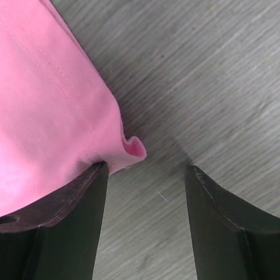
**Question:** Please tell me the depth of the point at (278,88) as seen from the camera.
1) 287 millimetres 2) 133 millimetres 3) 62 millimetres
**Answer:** 2

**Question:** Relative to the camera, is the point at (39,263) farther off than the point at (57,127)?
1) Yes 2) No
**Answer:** 2

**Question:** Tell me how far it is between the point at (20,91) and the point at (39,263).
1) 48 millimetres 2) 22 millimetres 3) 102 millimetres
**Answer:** 3

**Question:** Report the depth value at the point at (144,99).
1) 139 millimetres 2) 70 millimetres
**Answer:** 1

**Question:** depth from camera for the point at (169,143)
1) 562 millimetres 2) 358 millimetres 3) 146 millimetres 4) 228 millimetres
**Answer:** 3

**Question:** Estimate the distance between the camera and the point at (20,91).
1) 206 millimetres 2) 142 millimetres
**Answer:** 2

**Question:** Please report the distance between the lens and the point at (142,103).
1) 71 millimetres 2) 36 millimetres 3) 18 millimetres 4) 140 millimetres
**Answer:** 4

